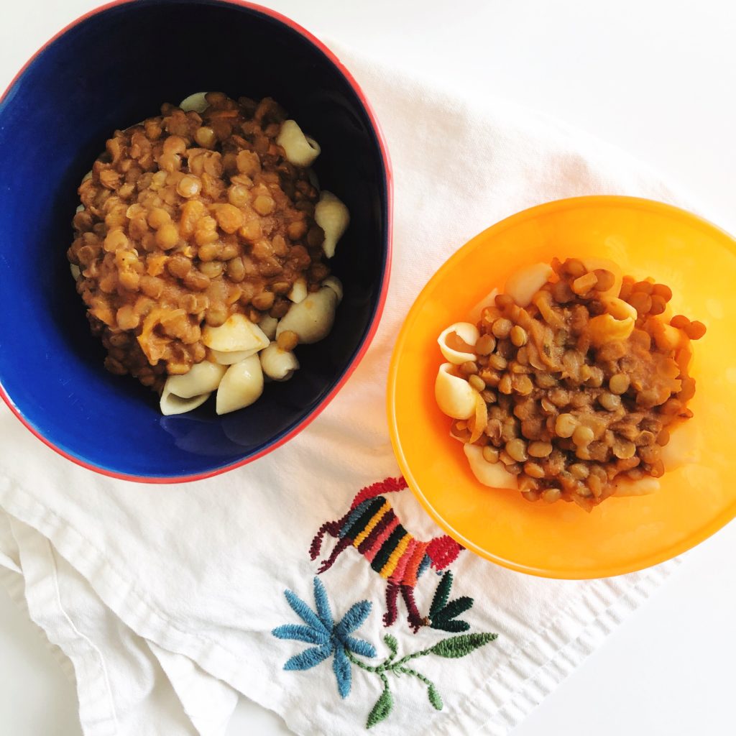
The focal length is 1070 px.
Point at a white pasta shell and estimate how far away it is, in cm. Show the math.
Pixel: (331, 220)
Edge pixels: (330, 191), (333, 255)
Apparent size = sqrt((333 - 330)**2 + (255 - 191)**2) = 64 px
True size ~ 2.5 cm
Depth = focal length * true size / apparent size = 1070 * 2.5 / 64 = 41.8 cm
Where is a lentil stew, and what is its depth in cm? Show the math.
Pixel: (568, 382)
Edge pixels: (456, 437), (701, 323)
Apparent size = sqrt((701 - 456)**2 + (437 - 323)**2) = 270 px
True size ~ 10.6 cm
Depth = focal length * true size / apparent size = 1070 * 10.6 / 270 = 42.0 cm
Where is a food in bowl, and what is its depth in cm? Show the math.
Pixel: (207, 251)
Edge pixels: (193, 407), (220, 94)
Apparent size = sqrt((220 - 193)**2 + (407 - 94)**2) = 314 px
True size ~ 12.0 cm
Depth = focal length * true size / apparent size = 1070 * 12.0 / 314 = 40.9 cm
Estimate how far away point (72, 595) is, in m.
0.48
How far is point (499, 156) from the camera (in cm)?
44.8
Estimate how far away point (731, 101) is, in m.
0.46
